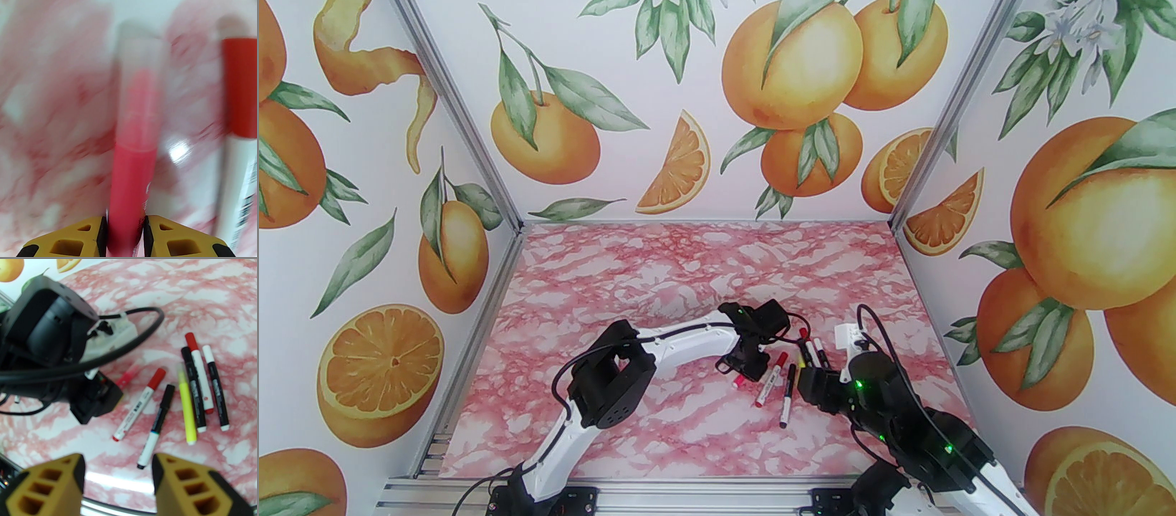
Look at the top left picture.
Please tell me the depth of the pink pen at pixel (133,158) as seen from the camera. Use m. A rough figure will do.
0.07 m

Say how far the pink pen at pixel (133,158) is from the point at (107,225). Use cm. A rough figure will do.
4 cm

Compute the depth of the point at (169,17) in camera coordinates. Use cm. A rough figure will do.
7 cm

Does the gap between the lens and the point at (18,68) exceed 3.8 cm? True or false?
true

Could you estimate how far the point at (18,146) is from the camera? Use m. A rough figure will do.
0.08 m

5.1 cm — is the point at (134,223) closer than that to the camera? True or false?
false

